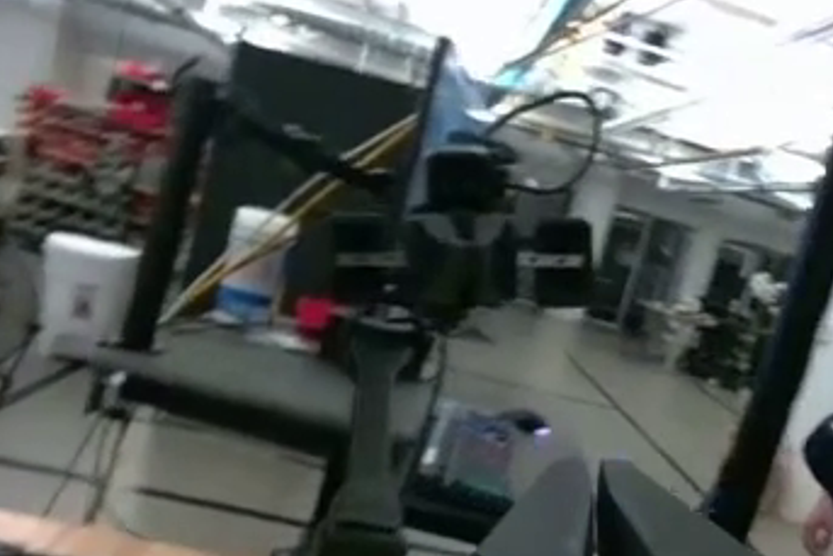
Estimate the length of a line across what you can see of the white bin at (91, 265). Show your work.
Physical size ≈ 43.3 cm
Opposite edges: (85, 343), (90, 238)
Apparent size = √((90 − 85)² + (343 − 238)²) = 105 px
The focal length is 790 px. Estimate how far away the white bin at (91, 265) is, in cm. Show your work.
Distance from the camera = focal length × physical size / apparent size = 790 × 43.3 / 105 = 325.8 cm
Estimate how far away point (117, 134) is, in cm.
350.9
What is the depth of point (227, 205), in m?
1.336
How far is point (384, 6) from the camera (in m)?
4.108
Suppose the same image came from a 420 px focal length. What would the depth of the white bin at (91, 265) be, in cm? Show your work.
Distance from the camera = focal length × physical size / apparent size = 420 × 43.3 / 105 = 173.2 cm
